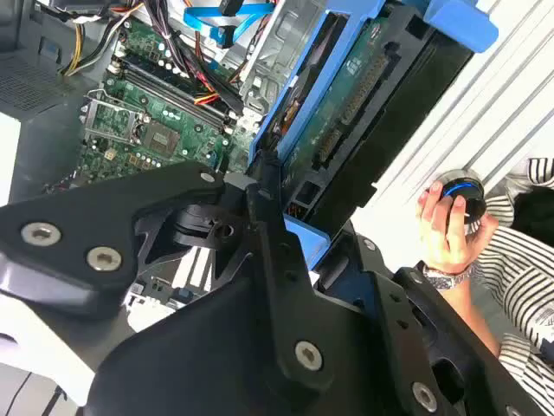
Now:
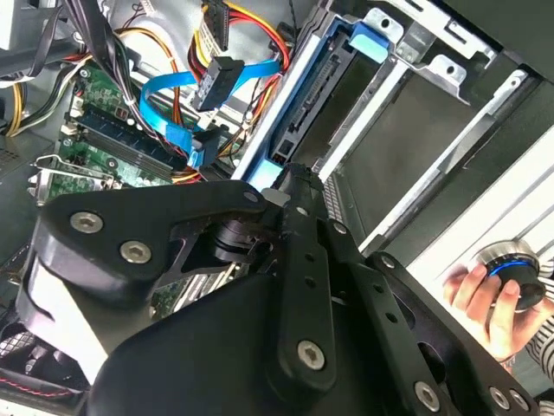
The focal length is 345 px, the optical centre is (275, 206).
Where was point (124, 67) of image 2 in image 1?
[164, 11]
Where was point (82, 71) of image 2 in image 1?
[126, 23]
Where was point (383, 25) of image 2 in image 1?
out of view
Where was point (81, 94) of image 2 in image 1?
[124, 41]
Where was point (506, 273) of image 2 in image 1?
[457, 193]
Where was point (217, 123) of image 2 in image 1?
[226, 66]
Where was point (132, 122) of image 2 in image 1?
[162, 63]
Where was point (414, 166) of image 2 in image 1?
hidden
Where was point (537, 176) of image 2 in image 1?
[478, 112]
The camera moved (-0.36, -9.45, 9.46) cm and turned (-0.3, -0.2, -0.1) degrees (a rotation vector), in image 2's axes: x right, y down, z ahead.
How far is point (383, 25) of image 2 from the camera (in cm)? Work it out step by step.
In image 1: out of view, so can't triangulate
Depth by eye ≈ 14.2 cm
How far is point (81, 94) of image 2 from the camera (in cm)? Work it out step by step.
In image 1: (124, 41)
Lens distortion: small
With the camera's turn undone = (124, 41) rotated by (0.3, 0.2, 0.1) degrees = (125, 39)
Parallax in y = 39 − 94 = -55 px
Pixels from centre = 39 − 206 = -167 px
Depth = (focal length × move down − pixels from centre × move ahead) / parallax = (345 × (-9.45) − (-167) × 9.46) / (-55) = (-3260.25 − (-1579.82)) / (-55) = -1680.43 / (-55) = 30.6 cm
